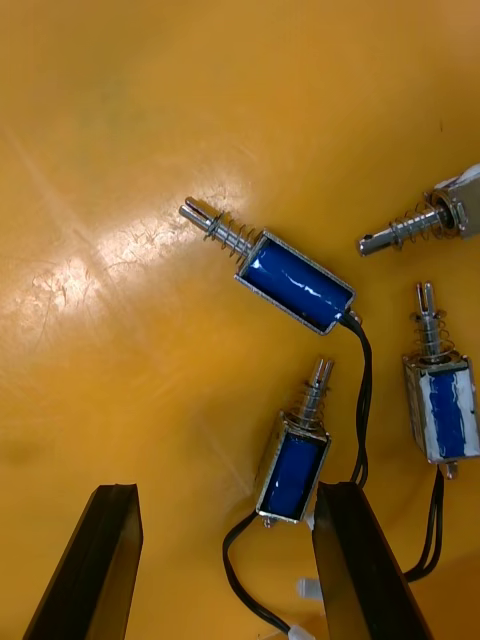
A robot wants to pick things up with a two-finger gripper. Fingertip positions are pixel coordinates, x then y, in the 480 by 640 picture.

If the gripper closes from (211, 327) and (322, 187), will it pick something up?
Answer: Yes

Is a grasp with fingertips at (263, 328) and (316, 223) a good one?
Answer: Yes

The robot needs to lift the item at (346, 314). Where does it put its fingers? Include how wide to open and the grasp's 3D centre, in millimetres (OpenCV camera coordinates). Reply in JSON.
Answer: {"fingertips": [[247, 327], [323, 216]], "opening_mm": 39, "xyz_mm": [16, -11, 114]}

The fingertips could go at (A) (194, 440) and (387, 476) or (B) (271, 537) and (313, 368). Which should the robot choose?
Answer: A

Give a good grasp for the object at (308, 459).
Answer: [[234, 437], [349, 472]]

